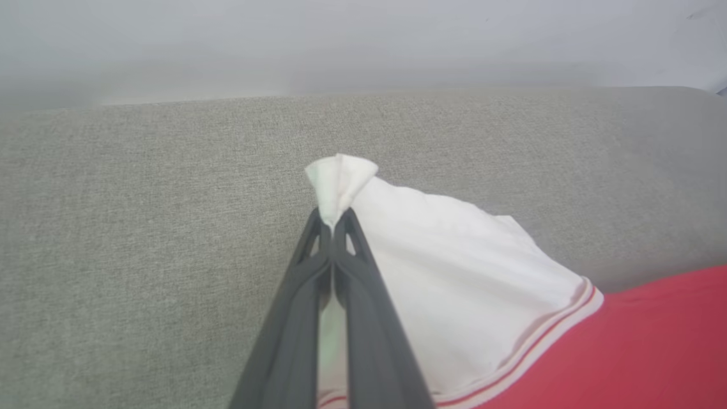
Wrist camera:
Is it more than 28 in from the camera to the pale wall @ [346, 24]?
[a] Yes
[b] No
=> [b] No
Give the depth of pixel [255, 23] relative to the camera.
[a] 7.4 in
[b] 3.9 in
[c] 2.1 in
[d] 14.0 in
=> [d] 14.0 in
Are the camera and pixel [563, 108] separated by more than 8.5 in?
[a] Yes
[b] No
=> [a] Yes
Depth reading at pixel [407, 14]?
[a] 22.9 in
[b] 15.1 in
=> [b] 15.1 in
